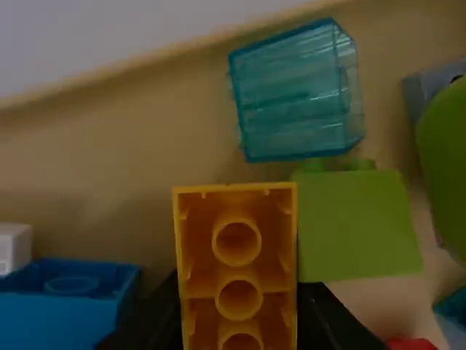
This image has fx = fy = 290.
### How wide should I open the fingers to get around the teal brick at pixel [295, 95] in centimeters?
3.8 cm.

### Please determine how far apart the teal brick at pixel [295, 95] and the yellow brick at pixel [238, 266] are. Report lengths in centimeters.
4.9 cm.

